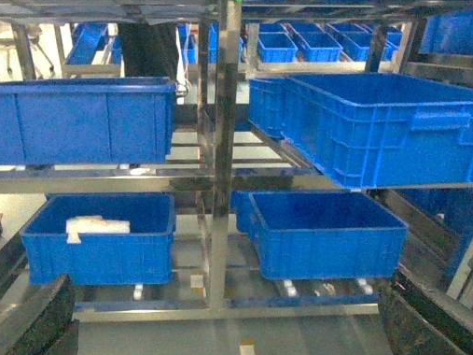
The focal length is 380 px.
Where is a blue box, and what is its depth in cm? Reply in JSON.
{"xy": [135, 258], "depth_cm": 107.5}
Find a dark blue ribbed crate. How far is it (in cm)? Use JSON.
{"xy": [373, 130], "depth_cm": 67.1}
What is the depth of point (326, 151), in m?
0.79
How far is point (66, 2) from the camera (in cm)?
89.1
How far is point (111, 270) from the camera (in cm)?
108.9
